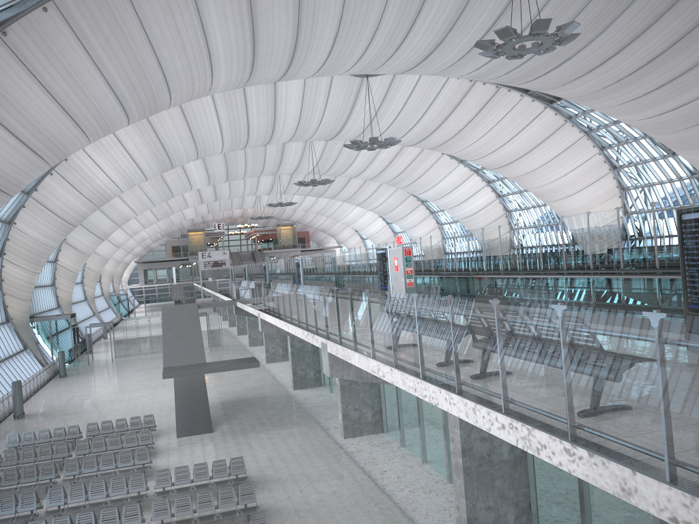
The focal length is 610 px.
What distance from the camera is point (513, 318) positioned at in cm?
528

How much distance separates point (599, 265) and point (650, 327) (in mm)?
10347

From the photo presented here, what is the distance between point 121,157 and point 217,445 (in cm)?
2533

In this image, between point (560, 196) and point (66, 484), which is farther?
point (560, 196)

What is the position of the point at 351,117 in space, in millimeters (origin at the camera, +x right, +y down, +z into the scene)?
(131, -11113, 46375)

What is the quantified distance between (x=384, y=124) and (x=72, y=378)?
2963cm

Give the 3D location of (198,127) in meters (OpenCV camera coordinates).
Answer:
(-10.53, -9.39, 42.17)

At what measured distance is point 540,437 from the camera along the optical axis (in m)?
5.04

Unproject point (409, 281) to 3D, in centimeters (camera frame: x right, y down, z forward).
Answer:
(171, 56, 1730)

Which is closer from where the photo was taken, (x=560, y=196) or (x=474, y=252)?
(x=474, y=252)

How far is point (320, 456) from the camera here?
803 inches

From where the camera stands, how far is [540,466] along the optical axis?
12929mm

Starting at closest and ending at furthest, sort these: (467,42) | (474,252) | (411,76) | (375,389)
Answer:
(474,252), (375,389), (467,42), (411,76)

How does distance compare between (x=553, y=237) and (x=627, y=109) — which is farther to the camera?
(x=627, y=109)

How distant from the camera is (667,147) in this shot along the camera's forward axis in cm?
4464

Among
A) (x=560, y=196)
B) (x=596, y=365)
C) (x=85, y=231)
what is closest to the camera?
(x=596, y=365)

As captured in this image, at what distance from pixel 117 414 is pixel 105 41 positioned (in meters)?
17.1

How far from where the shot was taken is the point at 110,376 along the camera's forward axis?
4077 cm

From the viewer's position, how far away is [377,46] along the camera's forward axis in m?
29.8

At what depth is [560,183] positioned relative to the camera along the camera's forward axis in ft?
175

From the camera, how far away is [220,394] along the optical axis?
32.2 metres

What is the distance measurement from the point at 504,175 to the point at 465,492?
155ft

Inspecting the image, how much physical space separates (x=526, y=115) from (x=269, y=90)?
803 inches
